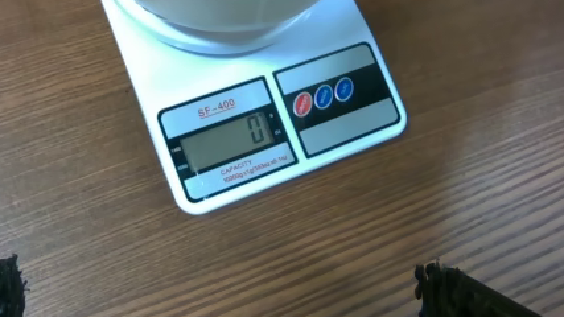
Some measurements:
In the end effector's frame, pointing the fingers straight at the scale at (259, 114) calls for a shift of 17 millimeters to the right and 27 millimeters down.
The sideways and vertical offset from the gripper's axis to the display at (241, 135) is 6 millimeters to the right and 37 millimeters down.
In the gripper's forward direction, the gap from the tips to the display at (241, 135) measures 151 millimeters.
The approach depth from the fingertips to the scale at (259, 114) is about 160 millimeters.
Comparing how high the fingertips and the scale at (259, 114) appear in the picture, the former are lower.
